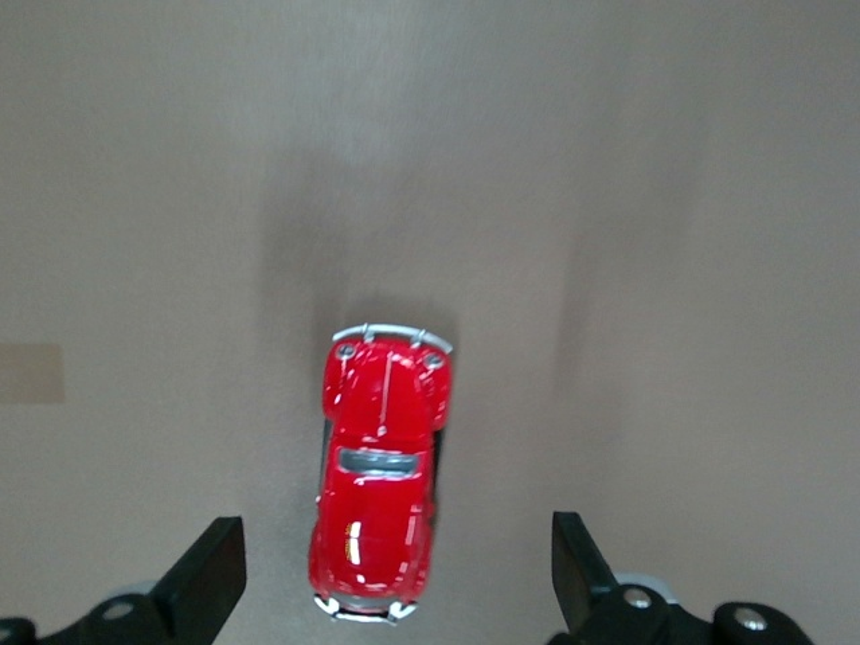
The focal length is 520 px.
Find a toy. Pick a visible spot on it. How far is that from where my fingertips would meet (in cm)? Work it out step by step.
Where the fingertips would meet: pixel (401, 525), depth ≈ 16.4 cm
Toy: pixel (386, 383), depth ≈ 17.2 cm
Ahead = object depth - fingertip depth = 17.2 - 16.4 = 0.8 cm
Right of the fingertips ≈ -0.5 cm
Down from the fingertips ≈ -4.4 cm
Straight-line distance = √(ahead² + right² + down²) = √(0.8² + (-0.5)² + (-4.4)²) = 4.5 cm
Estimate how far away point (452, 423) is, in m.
0.198
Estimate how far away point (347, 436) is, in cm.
17.2
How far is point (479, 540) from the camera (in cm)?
20.5
